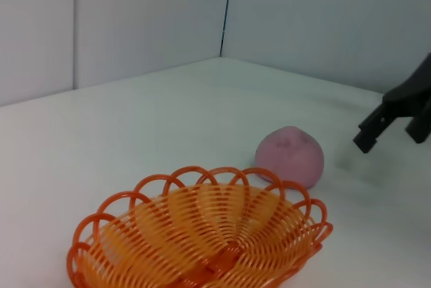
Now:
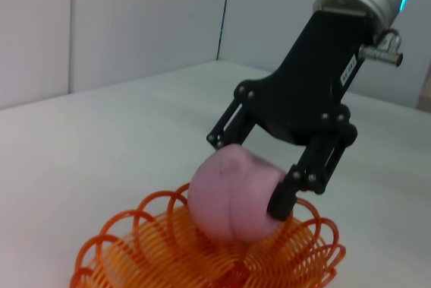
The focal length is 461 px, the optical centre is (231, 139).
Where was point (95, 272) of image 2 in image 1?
[92, 247]
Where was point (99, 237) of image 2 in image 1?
[96, 215]
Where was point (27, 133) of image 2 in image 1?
[32, 126]
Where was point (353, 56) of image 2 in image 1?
moved
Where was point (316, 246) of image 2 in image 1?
[306, 226]
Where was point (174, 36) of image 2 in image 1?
[176, 34]
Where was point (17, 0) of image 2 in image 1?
out of view
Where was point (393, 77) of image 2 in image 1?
[394, 72]
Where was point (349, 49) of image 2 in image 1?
moved
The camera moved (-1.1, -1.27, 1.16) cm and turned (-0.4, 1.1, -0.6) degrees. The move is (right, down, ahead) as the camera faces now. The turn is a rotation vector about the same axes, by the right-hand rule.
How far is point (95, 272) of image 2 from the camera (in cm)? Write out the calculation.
Same point in image 1: (92, 247)
Lens distortion: small
With the camera's turn undone = (92, 247) rotated by (0.4, -1.1, 0.6) degrees = (81, 243)
Parallax in y = 243 − 272 = -29 px
Pixels from centre = 243 − 139 = 104 px
Depth = (focal length × move down − pixels from centre × move ahead) / parallax = (461 × (-1.27) − 104 × 1.16) / (-29) = (-585.47 − 120.64) / (-29) = -706.11 / (-29) = 24.3 cm
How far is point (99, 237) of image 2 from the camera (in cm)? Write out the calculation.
Same point in image 1: (96, 215)
Lens distortion: small
With the camera's turn undone = (96, 215) rotated by (0.4, -1.1, 0.6) degrees = (86, 211)
Parallax in y = 211 − 237 = -26 px
Pixels from centre = 211 − 139 = 72 px
Depth = (focal length × move down − pixels from centre × move ahead) / parallax = (461 × (-1.27) − 72 × 1.16) / (-26) = (-585.47 − 83.52) / (-26) = -668.99 / (-26) = 25.7 cm
